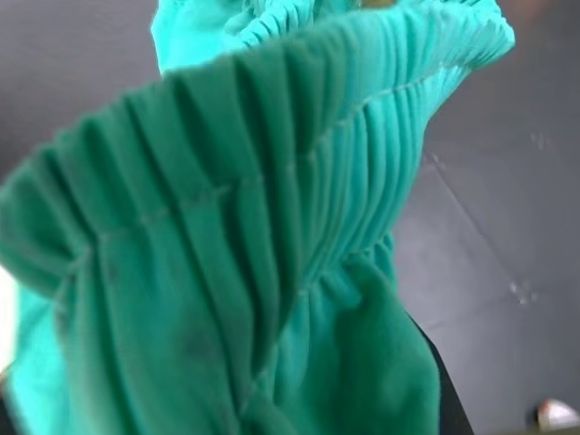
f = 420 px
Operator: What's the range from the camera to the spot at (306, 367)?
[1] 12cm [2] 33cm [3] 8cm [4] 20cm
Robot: 3
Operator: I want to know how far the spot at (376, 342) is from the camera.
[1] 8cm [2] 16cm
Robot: 1
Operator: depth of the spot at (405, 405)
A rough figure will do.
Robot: 7cm
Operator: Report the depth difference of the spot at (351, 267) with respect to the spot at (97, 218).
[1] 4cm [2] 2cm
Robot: 2
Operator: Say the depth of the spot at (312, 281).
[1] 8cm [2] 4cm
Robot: 1
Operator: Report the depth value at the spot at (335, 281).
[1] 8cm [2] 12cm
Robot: 1
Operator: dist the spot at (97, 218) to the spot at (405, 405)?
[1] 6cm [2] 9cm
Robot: 1
